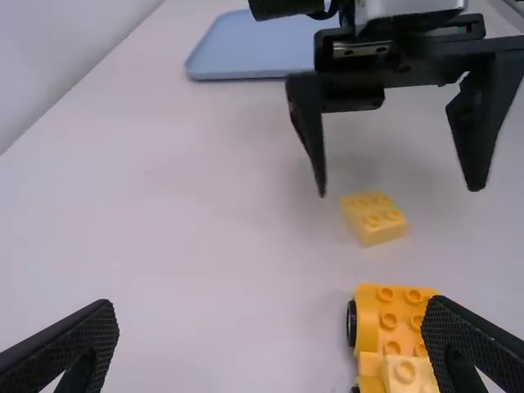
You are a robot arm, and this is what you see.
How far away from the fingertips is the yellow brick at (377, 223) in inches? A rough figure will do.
About 6 inches
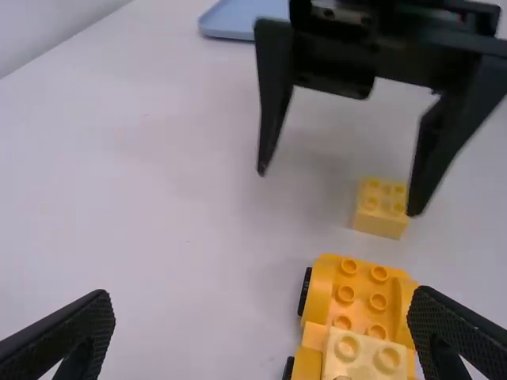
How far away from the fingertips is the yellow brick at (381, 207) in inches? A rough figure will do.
About 5 inches
